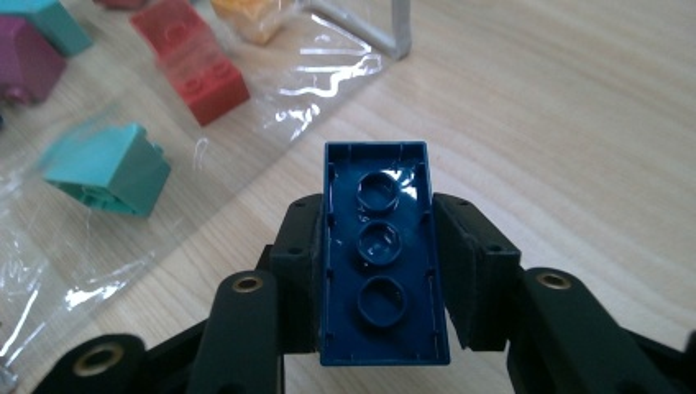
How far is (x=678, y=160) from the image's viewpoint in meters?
0.171

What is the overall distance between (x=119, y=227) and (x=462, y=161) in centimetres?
16.7

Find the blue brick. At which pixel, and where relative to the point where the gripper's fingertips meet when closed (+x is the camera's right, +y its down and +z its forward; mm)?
(380, 247), offset (0, 6, -19)

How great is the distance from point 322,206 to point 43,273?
14.7cm

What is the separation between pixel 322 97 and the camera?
196 mm

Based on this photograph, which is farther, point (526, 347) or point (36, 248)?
point (36, 248)

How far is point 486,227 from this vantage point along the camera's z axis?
0.079 metres

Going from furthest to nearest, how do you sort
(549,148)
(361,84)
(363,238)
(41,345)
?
1. (361,84)
2. (549,148)
3. (41,345)
4. (363,238)

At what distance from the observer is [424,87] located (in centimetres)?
19.7

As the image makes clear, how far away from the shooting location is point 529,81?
197mm

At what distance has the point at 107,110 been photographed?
19.8 cm

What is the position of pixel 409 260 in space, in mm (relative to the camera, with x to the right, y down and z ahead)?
(16, 16, 92)

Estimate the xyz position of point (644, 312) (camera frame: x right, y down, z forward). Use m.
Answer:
(0.119, 0.046, 0.141)

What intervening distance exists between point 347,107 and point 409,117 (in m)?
0.034

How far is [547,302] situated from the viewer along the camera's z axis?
0.060 metres

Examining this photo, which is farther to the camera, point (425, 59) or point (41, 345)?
point (425, 59)

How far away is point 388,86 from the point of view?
0.198m

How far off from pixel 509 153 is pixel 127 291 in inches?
7.39
